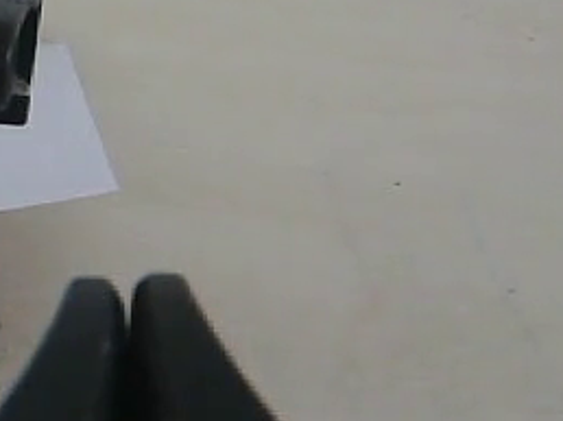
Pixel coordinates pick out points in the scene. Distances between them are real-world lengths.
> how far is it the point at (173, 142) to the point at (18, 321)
about 5.1 in
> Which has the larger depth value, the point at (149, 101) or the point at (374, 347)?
the point at (149, 101)
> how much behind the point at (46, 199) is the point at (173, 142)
about 3.8 in
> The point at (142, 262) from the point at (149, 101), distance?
about 4.4 in
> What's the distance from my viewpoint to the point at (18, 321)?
about 15.1 in
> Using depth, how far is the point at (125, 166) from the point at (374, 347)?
about 5.2 in
